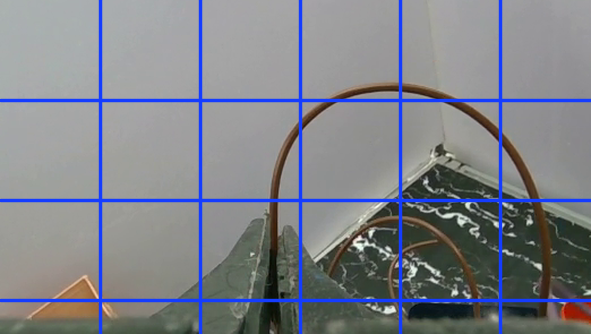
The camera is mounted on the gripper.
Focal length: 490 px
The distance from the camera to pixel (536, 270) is 765 mm.
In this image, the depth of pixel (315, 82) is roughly 805 mm.
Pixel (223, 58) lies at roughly 695 mm from the camera.
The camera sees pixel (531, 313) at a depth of 698 mm.
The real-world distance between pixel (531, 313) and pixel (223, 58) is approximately 567 mm.
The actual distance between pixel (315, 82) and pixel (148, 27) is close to 289 mm.
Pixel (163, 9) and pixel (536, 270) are 667 mm apart.
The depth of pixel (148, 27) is 621 mm.
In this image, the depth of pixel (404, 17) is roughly 869 mm.
